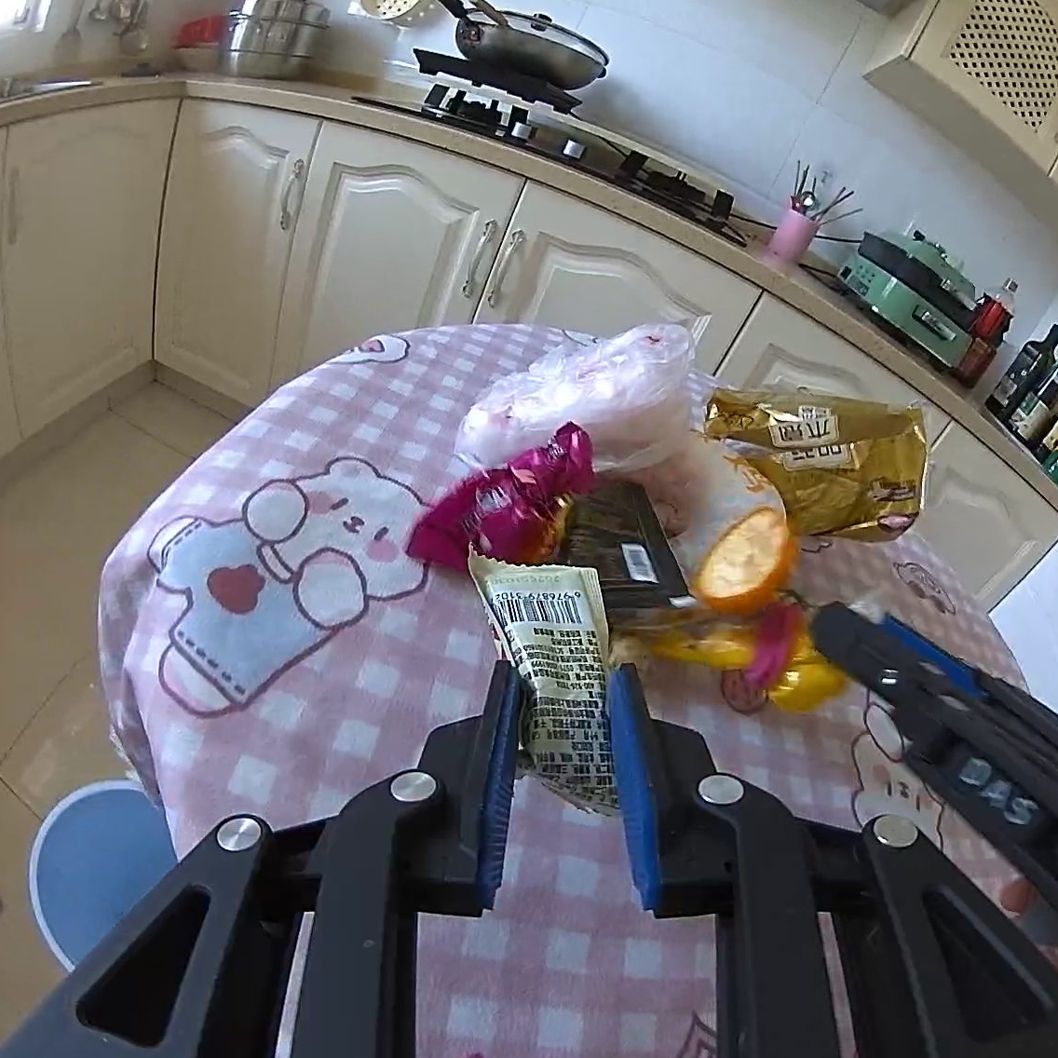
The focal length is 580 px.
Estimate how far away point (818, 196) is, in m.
1.089
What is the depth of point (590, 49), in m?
0.813
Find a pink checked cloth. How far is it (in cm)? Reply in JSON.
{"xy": [280, 659], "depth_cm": 16.2}
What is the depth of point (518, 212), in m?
0.808
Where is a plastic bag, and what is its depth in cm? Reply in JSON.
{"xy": [621, 390], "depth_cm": 24.2}
